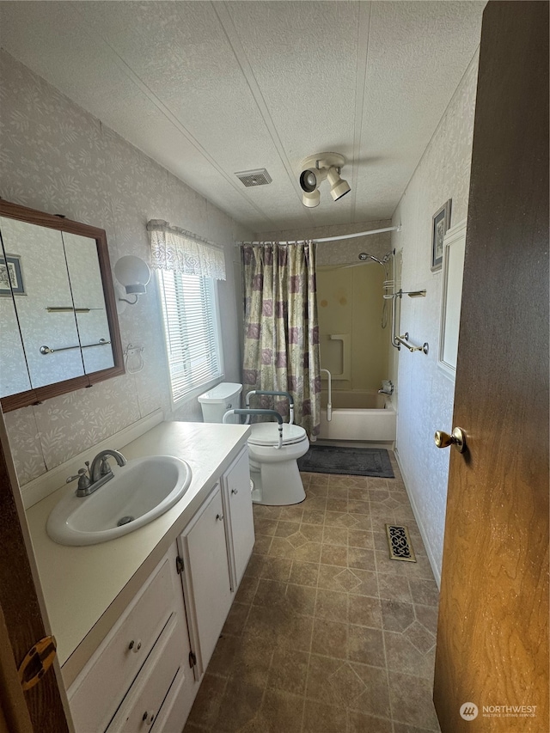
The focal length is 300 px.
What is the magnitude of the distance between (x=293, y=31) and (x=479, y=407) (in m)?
1.27

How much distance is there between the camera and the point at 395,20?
0.91 metres

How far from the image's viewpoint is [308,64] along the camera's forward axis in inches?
42.1

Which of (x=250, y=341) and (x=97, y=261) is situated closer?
(x=97, y=261)

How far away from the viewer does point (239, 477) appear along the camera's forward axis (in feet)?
4.99

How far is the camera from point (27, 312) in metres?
1.01

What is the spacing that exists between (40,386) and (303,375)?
2.17 metres

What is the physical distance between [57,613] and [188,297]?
71.2 inches

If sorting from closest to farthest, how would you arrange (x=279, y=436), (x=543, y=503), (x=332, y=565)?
(x=543, y=503) → (x=332, y=565) → (x=279, y=436)

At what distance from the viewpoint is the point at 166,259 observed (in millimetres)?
1683

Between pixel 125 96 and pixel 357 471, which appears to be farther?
pixel 357 471

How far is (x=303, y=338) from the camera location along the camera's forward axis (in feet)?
9.37

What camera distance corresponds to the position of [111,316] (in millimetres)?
1363

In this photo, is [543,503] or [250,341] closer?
[543,503]

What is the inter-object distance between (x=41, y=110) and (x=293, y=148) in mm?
1122

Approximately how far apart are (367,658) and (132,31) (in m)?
2.43

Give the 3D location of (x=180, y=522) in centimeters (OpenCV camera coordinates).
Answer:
(-31, 51, 97)

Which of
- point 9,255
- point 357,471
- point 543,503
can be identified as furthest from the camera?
point 357,471

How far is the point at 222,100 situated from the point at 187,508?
1.59 m

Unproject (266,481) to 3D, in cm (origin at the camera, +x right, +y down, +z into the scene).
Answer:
(-6, 87, 225)

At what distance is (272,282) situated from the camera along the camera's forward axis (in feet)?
9.19

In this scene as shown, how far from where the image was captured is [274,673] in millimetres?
1222

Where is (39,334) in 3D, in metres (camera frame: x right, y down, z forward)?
(-0.83, -0.11, 1.05)
